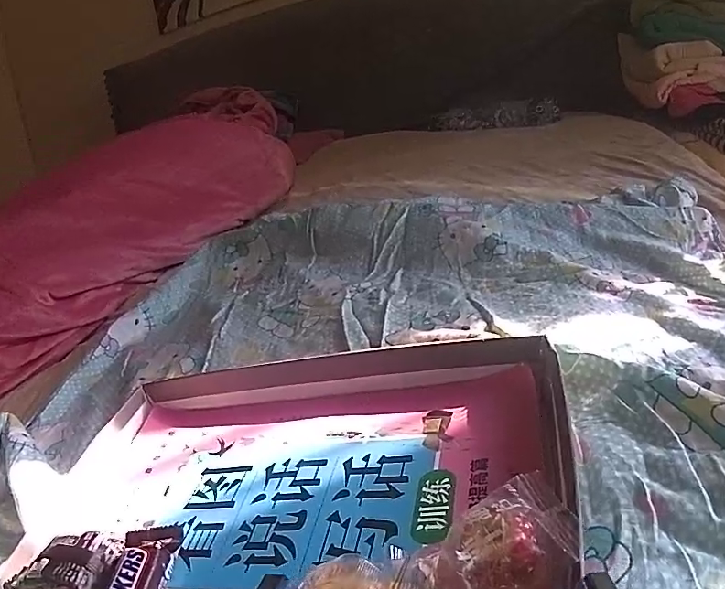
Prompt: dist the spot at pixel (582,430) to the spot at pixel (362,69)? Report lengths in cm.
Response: 193.6 centimeters

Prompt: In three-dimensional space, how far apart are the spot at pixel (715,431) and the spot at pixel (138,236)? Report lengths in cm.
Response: 80.3 centimeters

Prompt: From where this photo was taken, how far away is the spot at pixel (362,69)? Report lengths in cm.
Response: 198.5 centimeters

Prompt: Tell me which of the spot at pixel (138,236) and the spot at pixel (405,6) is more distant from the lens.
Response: the spot at pixel (405,6)

